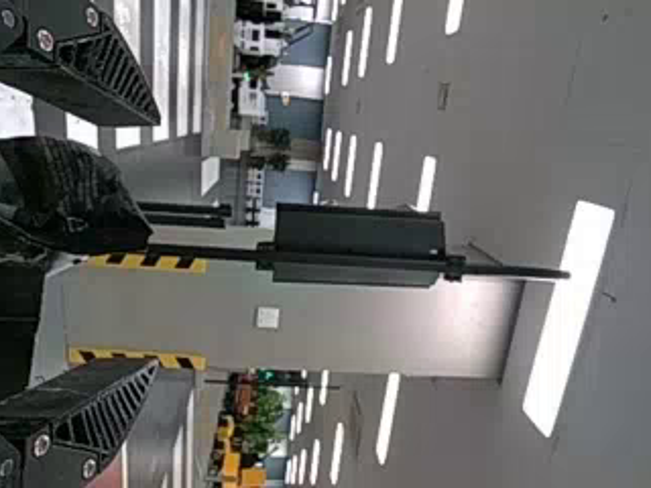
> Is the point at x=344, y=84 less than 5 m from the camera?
Nope
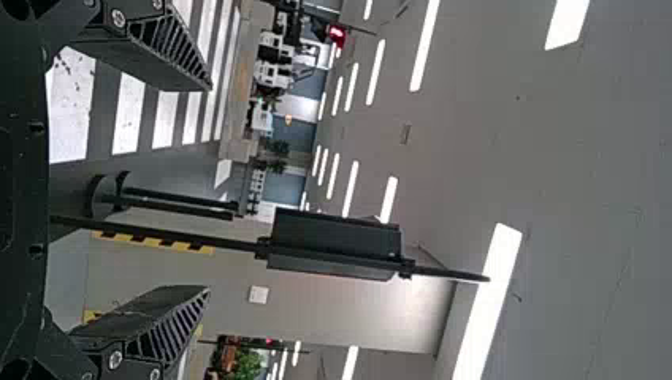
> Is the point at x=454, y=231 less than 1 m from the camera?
Nope
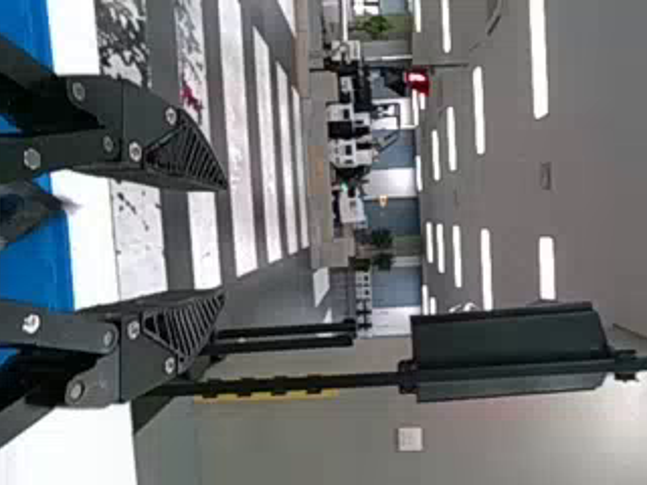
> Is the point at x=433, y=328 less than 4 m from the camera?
Yep
